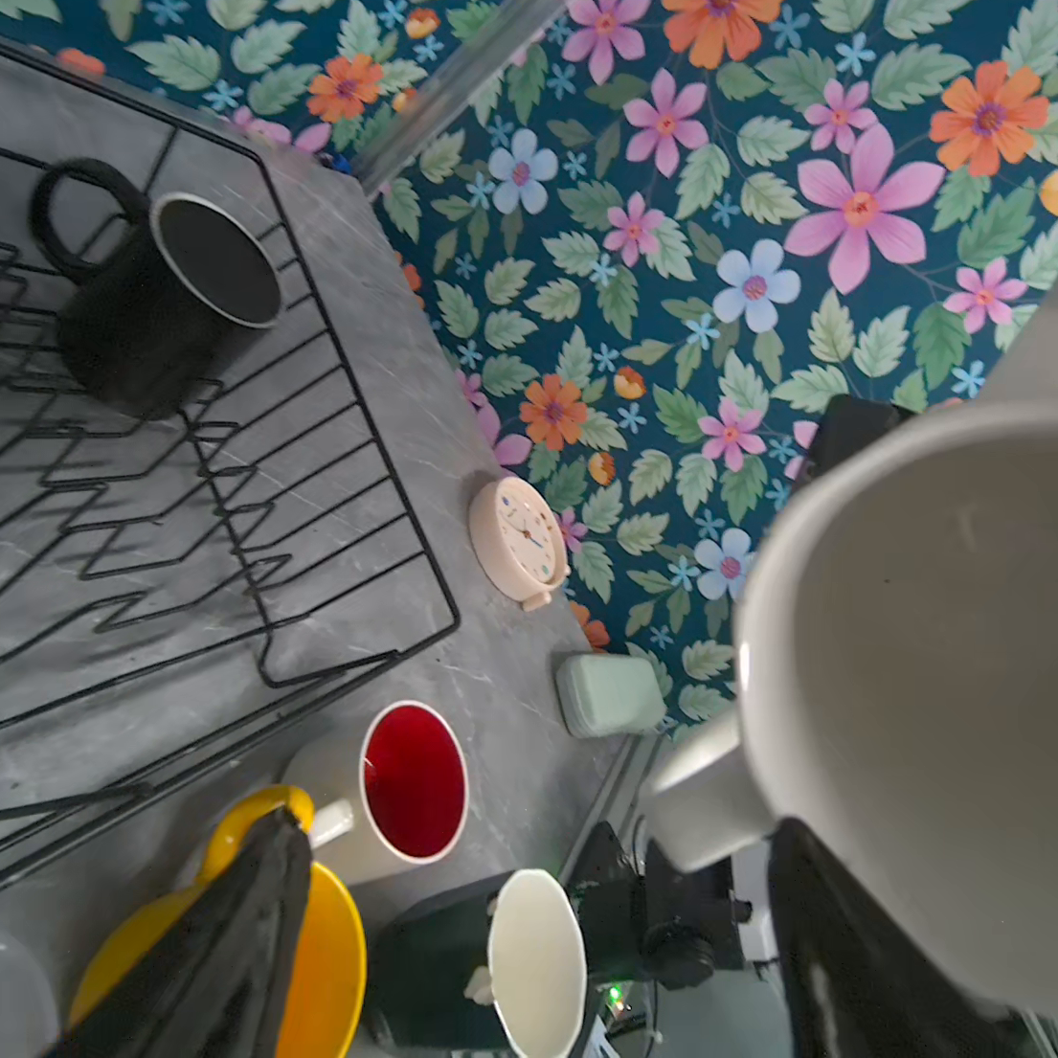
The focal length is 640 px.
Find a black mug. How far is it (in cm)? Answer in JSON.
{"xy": [178, 302], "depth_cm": 32.5}
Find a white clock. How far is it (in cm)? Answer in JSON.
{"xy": [516, 533], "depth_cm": 67.3}
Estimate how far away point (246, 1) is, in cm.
55.2
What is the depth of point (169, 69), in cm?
56.9
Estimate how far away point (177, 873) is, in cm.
32.5
